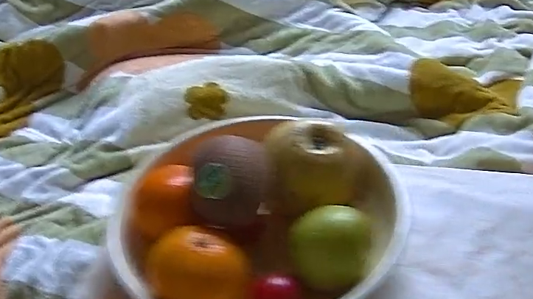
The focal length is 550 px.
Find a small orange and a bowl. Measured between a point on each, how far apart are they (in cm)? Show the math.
Small orange: at (197, 272), depth ≈ 30.4 cm
Bowl: at (381, 196), depth ≈ 37.3 cm
Offset in the image plane ≈ 12.2 cm
Depth offset = 37.3 − 30.4 = 6.9 cm
Total distance = √(offset in the image plane² + depth offset²) = √(12.2² + 6.9²) = 14.0 cm
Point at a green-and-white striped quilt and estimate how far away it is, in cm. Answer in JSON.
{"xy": [123, 36], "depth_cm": 87.7}
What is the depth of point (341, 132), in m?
0.361
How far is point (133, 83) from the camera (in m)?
0.804
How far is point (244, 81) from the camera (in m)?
0.791
